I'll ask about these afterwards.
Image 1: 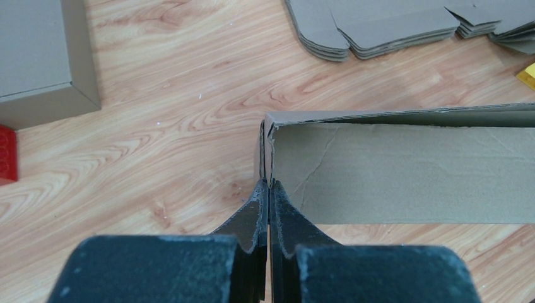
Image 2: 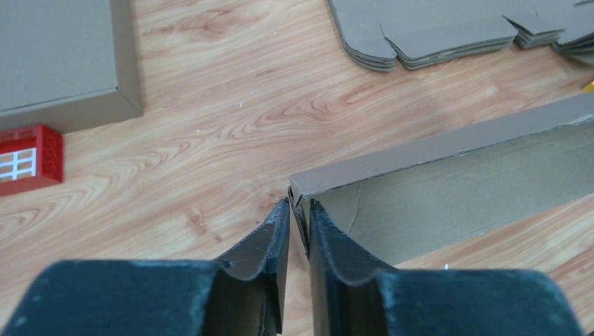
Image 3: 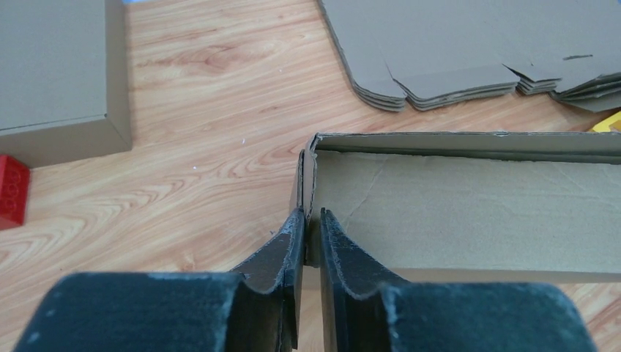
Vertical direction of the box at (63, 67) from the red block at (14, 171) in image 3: up
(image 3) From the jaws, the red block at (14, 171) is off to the left as seen in the photo.
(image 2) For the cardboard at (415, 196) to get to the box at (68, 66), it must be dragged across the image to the left.
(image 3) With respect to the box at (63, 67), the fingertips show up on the right side of the frame.
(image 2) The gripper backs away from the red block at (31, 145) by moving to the right.
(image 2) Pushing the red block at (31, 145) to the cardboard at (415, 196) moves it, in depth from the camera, closer
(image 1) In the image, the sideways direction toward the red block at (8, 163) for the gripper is left.
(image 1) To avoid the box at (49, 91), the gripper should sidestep right.
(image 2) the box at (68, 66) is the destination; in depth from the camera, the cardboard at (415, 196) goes farther
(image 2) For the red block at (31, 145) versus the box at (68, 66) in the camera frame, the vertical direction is down.
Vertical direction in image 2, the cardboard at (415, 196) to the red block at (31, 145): up.
